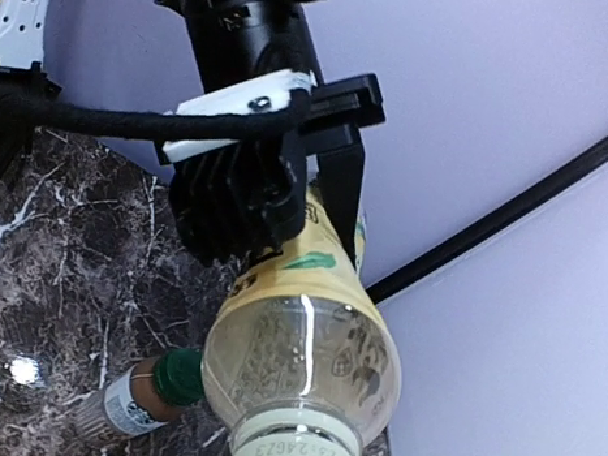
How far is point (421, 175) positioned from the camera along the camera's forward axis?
2.414 ft

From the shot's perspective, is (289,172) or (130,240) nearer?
(289,172)

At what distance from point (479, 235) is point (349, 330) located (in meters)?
0.776

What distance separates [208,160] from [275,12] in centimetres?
10.2

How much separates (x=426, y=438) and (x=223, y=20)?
0.728 metres

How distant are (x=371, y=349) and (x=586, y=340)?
0.646m

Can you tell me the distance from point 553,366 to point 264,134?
0.679 m

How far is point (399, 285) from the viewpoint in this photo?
90.7 centimetres

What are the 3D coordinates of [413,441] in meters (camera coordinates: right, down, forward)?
(0.194, 0.370, 0.704)

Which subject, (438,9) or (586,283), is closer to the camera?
(438,9)

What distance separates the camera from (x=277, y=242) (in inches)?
4.40

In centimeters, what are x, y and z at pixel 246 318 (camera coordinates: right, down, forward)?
(-1.5, 2.4, 11.6)

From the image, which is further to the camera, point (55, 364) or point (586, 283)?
point (586, 283)

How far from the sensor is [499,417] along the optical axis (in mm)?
620

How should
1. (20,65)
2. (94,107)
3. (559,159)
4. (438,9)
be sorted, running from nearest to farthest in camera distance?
(20,65) < (438,9) < (94,107) < (559,159)

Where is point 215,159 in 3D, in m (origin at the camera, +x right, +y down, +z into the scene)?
(-0.022, -0.017, 0.110)

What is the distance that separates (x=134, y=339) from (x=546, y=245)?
681 mm

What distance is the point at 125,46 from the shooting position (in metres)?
0.538

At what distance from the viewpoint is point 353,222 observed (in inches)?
7.46

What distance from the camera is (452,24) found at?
54.5 centimetres

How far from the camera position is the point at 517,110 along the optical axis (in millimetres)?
648

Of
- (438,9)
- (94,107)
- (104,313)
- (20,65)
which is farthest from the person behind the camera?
(94,107)

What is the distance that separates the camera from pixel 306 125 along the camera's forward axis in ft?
0.587
